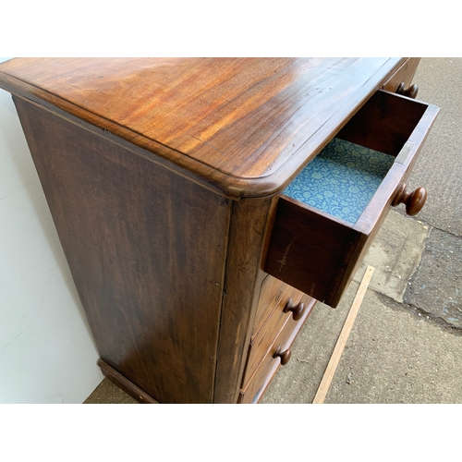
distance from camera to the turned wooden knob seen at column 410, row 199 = 1.14 m
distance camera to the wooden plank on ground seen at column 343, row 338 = 2.09 m
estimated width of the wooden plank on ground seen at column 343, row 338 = 0.03 m
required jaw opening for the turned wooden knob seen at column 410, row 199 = 0.05 m
